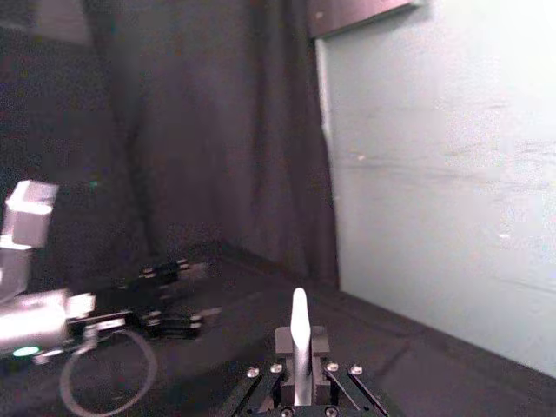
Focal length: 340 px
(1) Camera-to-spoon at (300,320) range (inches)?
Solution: 5.9 in
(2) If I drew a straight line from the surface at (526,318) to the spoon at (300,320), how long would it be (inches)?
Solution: 27.8 in
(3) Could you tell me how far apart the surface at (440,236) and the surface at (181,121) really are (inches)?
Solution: 25.6 in
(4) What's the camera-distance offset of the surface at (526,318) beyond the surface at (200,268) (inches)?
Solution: 8.4 in
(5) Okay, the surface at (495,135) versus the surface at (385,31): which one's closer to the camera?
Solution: the surface at (495,135)
